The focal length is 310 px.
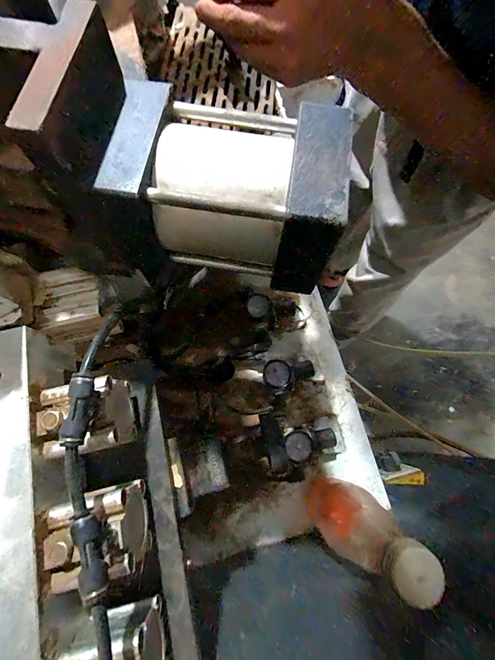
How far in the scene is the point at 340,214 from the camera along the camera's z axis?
13.3 centimetres

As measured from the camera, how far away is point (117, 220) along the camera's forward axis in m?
0.247

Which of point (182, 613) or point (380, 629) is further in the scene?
point (380, 629)

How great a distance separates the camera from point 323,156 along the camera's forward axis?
14.3 centimetres

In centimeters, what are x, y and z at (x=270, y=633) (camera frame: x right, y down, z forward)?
(2.6, 34.7, 35.1)

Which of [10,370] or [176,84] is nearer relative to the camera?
[10,370]

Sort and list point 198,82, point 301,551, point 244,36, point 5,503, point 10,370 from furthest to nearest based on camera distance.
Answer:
point 301,551, point 198,82, point 244,36, point 10,370, point 5,503

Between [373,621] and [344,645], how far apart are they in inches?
1.91

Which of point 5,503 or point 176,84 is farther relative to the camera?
point 176,84

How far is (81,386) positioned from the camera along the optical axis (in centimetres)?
17.1

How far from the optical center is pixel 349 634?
0.283 m

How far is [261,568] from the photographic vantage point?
0.402 metres

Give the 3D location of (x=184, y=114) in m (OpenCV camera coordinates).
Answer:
(-0.034, -0.114, 0.163)

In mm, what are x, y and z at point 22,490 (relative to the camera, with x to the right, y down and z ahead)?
(-125, 89, 170)

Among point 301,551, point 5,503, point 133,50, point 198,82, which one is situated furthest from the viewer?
point 301,551

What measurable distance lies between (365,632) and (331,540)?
0.086m

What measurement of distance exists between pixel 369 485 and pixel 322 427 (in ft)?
0.327

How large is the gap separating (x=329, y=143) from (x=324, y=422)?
0.402 metres

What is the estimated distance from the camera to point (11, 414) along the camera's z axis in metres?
0.182

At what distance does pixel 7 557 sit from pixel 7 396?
85 mm

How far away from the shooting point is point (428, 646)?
7.93 inches

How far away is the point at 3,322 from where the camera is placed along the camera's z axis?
0.645ft
